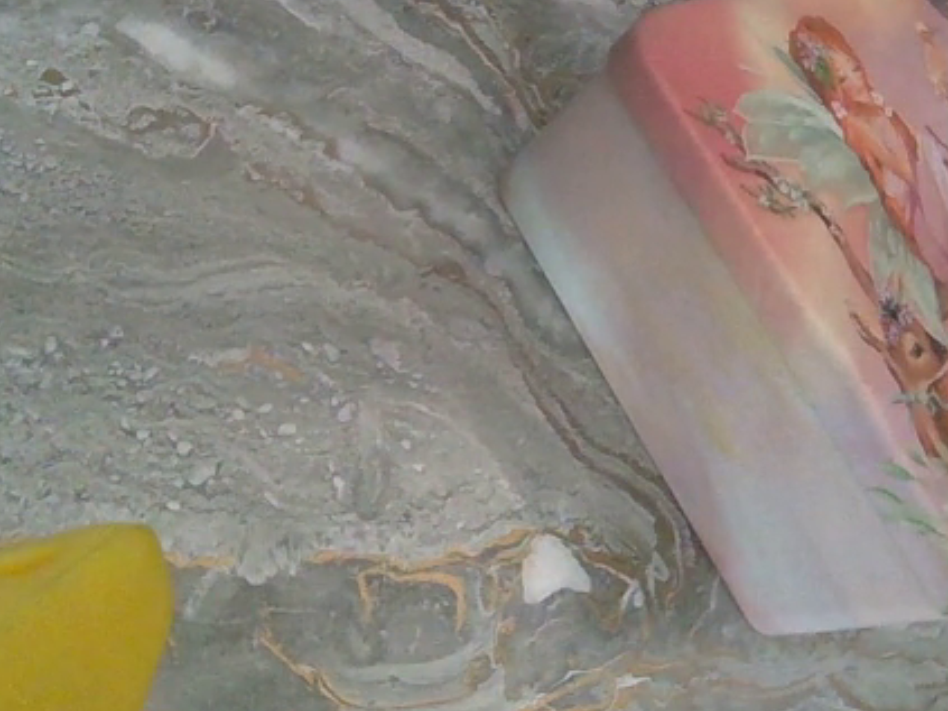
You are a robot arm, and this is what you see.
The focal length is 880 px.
<question>Can you confirm the jaws are lined up with the flower-printed box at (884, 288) to within 40 mm?</question>
<answer>no</answer>
<question>How far must the jaws travel forward to reach the level of the flower-printed box? (Unit: mm) Tell me briefly.</question>
<answer>It's 138 mm.</answer>
